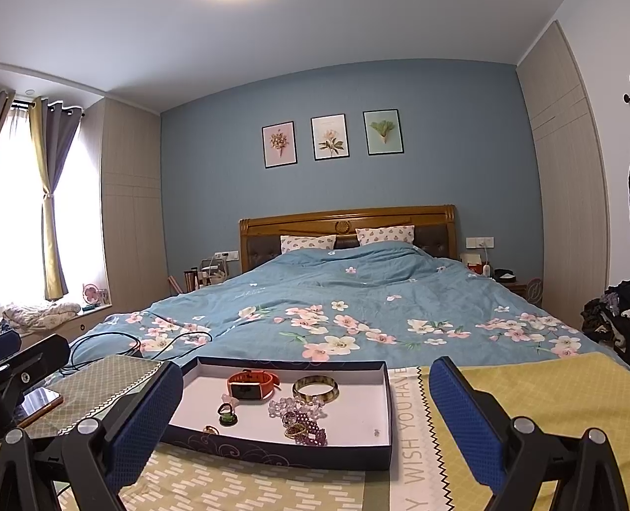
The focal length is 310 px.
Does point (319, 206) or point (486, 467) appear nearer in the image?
point (486, 467)

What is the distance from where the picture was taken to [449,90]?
2.185 m

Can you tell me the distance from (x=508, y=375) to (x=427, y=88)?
2.590 m

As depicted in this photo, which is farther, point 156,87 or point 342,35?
point 156,87

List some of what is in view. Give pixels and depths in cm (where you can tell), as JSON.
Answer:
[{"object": "gold bangle", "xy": [315, 387]}, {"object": "phone", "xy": [39, 404]}, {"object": "shallow dark blue tray", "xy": [282, 453], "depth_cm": 23.5}, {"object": "green-stone ring", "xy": [227, 415]}, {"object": "orange smartwatch", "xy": [251, 385], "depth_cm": 36.3}]

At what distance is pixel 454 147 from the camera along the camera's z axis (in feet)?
7.319

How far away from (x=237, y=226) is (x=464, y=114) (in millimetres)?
2265

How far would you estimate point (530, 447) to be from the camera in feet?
0.162

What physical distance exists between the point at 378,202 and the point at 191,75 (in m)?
2.015

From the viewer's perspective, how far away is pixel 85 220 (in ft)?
6.993

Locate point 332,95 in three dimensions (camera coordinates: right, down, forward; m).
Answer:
(0.162, -1.418, 2.422)

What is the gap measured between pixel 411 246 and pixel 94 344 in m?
1.929

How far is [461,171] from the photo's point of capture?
223.5 cm

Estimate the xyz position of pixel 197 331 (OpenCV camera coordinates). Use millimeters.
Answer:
(-414, 266, 992)

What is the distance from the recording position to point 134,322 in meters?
1.032

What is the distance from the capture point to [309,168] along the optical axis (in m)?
2.524

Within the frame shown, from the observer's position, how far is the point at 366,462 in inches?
8.78

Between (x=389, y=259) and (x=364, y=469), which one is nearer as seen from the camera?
(x=364, y=469)
